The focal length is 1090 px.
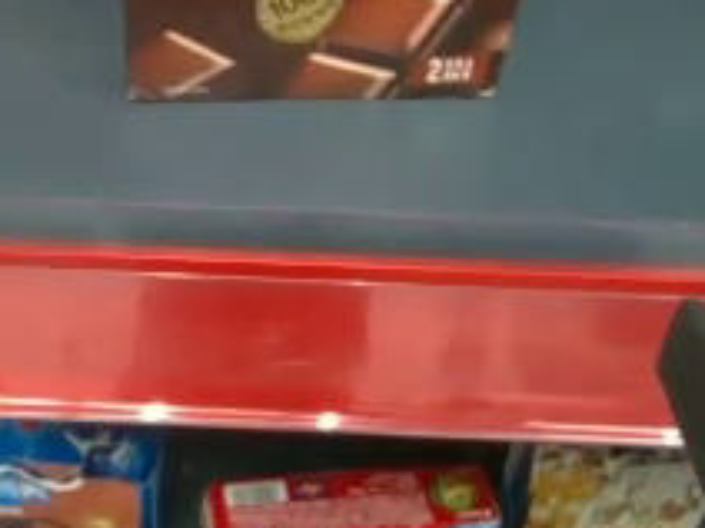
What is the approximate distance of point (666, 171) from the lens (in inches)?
9.82

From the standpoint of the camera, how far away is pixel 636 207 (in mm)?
240

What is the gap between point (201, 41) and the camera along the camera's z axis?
0.25 meters

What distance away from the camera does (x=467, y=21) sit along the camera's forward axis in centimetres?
25.3

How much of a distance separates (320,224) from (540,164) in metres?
0.05

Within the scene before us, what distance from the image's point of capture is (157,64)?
0.25 metres

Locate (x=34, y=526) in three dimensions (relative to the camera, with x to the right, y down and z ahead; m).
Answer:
(-0.164, 0.135, 0.535)

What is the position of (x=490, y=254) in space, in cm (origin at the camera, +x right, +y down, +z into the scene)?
(2.7, -0.2, 23.5)

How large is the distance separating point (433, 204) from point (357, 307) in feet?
0.09

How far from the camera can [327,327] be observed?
231 mm

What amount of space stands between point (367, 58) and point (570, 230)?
6.0cm

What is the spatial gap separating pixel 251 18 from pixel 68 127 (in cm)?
4.7

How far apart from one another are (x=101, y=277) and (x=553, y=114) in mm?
109

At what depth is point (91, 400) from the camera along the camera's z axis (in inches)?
9.26

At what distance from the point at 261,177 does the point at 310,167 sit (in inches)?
0.45

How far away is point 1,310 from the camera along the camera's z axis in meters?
0.23

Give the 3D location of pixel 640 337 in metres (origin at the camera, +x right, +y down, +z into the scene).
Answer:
(0.058, 0.016, 0.238)

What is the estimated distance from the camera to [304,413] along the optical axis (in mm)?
239
